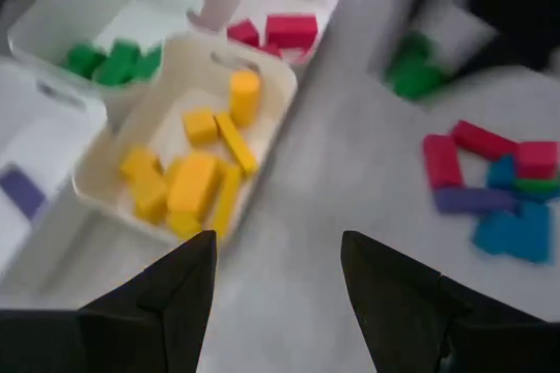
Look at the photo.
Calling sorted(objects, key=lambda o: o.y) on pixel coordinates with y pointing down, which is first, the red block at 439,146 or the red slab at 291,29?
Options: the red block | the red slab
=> the red slab
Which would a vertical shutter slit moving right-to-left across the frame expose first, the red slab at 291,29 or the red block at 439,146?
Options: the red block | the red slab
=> the red block
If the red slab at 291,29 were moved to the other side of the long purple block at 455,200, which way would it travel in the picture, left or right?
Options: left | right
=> right
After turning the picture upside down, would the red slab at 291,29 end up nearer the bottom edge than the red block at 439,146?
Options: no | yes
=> yes
